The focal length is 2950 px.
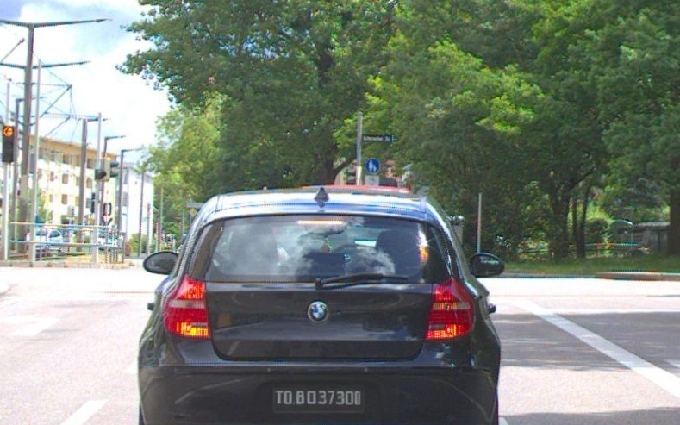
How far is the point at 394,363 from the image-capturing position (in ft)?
43.5

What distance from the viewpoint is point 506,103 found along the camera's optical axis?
77.4 meters

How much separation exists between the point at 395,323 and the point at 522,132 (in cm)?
6259

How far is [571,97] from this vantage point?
75822 mm

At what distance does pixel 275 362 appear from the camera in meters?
13.3

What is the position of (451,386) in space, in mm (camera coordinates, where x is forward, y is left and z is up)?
(13216, -500, -776)

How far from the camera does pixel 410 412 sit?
13.3 metres

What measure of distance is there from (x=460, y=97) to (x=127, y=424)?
61518 mm

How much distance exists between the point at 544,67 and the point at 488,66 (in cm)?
178

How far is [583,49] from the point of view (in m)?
78.2

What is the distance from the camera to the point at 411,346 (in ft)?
43.5

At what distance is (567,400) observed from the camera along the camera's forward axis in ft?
66.1

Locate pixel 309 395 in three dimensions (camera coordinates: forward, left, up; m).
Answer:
(13.27, 0.13, -0.82)

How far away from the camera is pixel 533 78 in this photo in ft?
249

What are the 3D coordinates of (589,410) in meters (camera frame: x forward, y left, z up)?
(18.89, -1.60, -1.26)
